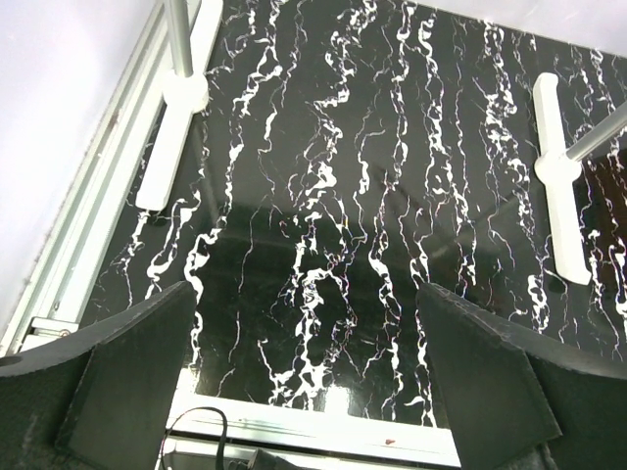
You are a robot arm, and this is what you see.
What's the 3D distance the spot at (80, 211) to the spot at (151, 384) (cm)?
42.6cm

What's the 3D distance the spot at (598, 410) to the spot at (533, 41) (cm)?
84.9cm

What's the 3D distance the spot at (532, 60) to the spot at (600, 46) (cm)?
16.7cm

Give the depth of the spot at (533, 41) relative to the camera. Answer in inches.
28.0in

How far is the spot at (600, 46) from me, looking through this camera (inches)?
28.8in

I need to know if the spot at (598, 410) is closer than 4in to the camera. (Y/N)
Y

